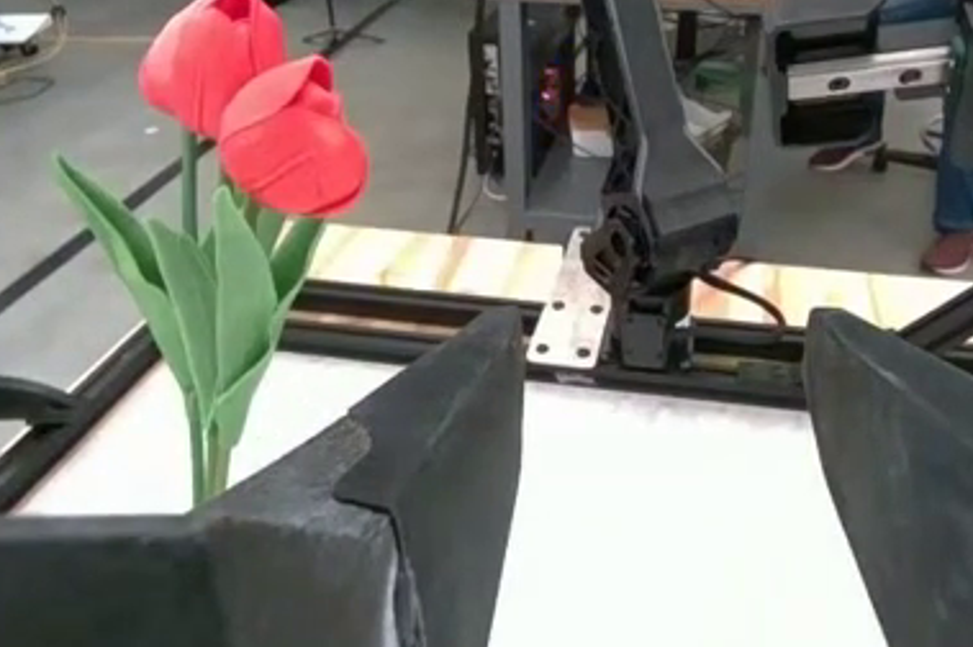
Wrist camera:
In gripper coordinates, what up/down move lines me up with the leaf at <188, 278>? 5.5 cm down.
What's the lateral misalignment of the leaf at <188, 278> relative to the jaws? 13.6 cm left.
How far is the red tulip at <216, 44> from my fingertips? 18.0 cm.
